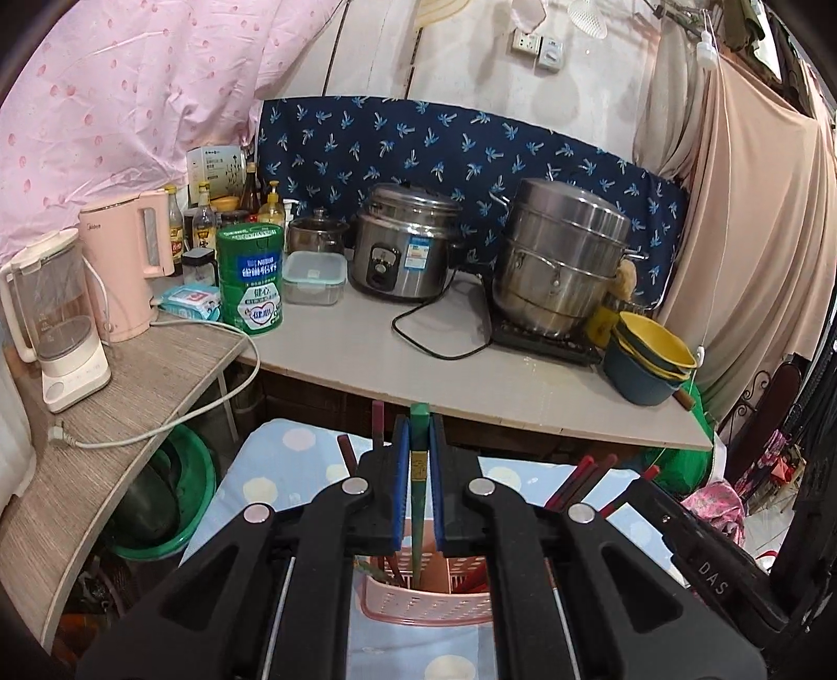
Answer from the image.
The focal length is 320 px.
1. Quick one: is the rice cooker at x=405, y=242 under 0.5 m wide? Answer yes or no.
Yes.
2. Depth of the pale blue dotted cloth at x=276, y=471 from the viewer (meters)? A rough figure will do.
About 0.37 m.
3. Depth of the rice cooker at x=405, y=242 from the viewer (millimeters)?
About 674 mm.
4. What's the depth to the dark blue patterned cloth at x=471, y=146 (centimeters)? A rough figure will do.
About 79 cm.
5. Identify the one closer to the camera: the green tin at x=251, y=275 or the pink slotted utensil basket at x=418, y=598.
The pink slotted utensil basket.
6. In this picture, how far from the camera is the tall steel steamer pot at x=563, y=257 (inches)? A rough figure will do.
About 22 in.
